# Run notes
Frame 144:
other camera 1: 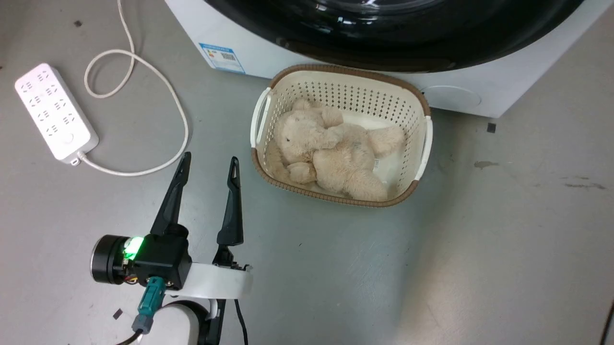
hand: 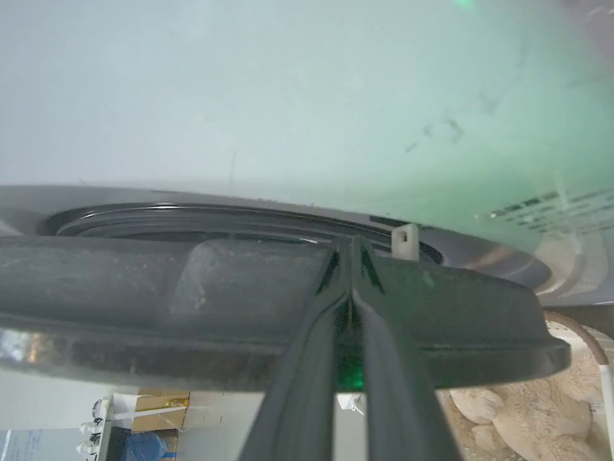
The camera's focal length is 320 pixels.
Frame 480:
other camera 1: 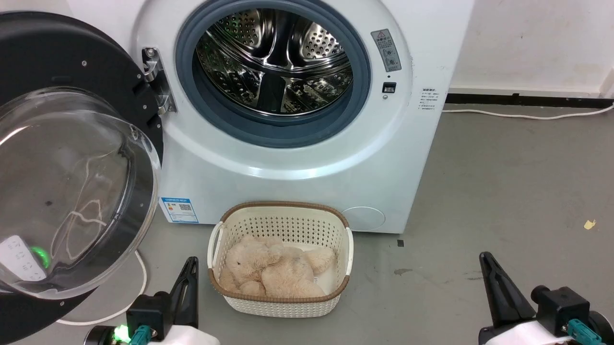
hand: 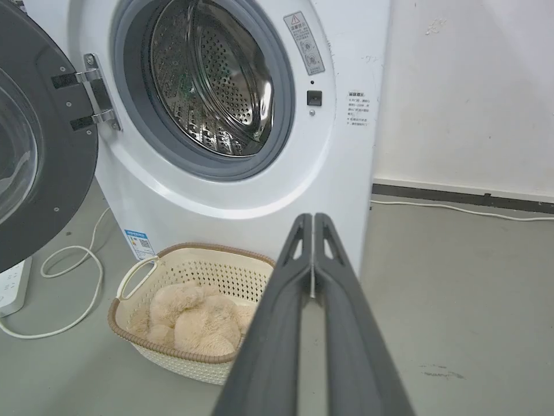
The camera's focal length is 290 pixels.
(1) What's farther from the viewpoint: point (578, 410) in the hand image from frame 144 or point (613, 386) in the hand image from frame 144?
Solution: point (578, 410) in the hand image from frame 144
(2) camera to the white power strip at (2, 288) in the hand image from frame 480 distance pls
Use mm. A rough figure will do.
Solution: approx. 803mm
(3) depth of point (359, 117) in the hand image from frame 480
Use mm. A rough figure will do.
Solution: approx. 395mm
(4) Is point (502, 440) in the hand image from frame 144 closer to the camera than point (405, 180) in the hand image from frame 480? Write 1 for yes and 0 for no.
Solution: 1
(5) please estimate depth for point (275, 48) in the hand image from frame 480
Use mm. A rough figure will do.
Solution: approx. 402mm
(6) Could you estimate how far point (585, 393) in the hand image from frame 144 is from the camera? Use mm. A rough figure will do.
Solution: approx. 368mm
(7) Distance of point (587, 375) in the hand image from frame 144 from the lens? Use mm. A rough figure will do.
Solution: approx. 367mm
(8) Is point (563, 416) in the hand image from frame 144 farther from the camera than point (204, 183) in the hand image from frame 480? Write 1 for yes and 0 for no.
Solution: 0
